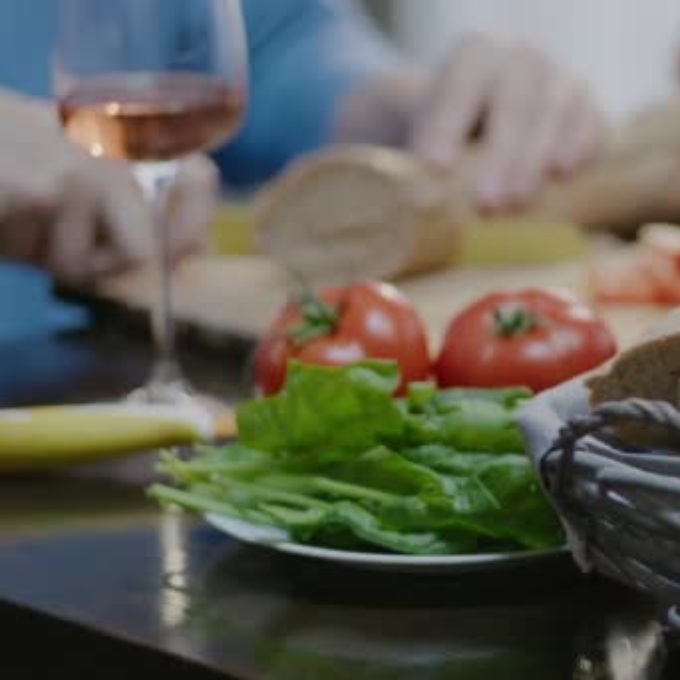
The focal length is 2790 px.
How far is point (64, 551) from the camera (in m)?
1.106
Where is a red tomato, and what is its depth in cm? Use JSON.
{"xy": [521, 340], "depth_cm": 122.3}
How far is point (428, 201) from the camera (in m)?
1.642
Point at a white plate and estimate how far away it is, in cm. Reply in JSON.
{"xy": [376, 557], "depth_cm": 101.6}
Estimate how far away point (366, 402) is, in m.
1.068
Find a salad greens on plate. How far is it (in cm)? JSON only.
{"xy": [372, 466], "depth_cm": 106.3}
